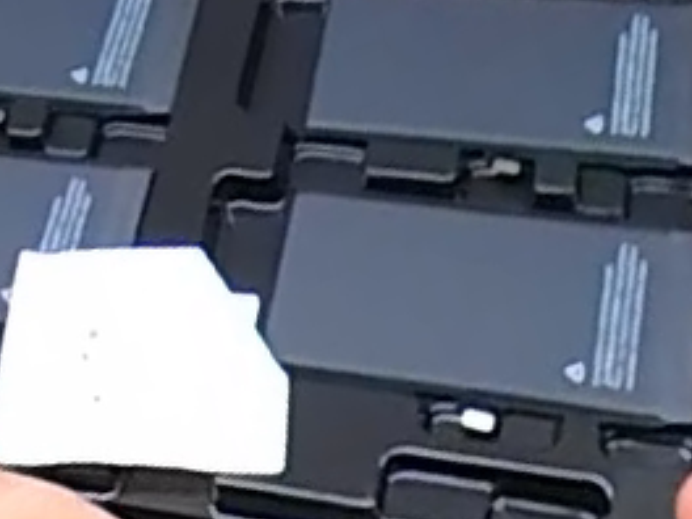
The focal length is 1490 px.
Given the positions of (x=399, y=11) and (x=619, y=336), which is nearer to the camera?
(x=619, y=336)

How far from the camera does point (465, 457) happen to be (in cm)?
29.5

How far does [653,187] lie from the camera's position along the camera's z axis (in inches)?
12.80

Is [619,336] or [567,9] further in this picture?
[567,9]

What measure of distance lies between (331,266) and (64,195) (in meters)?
0.063

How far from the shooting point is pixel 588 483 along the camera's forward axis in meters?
0.289

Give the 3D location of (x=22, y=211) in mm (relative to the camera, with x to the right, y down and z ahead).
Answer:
(-72, -11, 327)

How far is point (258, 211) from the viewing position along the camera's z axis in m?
0.334

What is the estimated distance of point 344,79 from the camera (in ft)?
1.130

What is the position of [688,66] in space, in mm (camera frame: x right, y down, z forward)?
(77, -43, 338)

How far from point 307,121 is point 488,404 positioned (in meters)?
0.079

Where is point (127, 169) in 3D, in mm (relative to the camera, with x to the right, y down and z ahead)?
(-50, -21, 338)

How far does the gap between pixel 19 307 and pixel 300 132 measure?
0.075 metres

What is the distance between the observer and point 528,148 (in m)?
0.331

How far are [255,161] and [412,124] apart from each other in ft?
0.119

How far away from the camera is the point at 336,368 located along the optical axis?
12.17 inches

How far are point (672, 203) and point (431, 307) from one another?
0.189 ft

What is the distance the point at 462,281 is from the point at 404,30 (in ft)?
0.229

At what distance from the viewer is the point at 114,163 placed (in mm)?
339

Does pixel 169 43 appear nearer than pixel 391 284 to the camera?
No

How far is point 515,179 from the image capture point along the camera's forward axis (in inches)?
12.95
